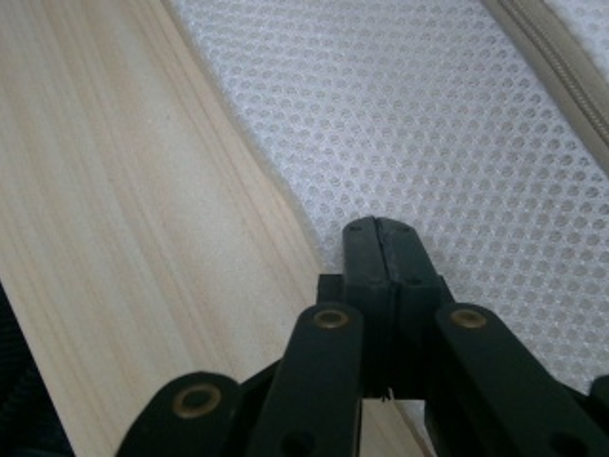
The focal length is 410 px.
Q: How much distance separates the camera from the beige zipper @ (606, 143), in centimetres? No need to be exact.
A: 10 centimetres
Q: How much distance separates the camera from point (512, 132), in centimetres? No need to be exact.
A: 11 centimetres
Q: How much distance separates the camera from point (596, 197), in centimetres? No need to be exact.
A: 10 centimetres
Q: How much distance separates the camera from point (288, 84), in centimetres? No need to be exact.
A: 12 centimetres
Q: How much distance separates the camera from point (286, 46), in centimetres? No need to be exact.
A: 12 centimetres
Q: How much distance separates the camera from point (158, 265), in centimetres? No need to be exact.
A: 12 centimetres
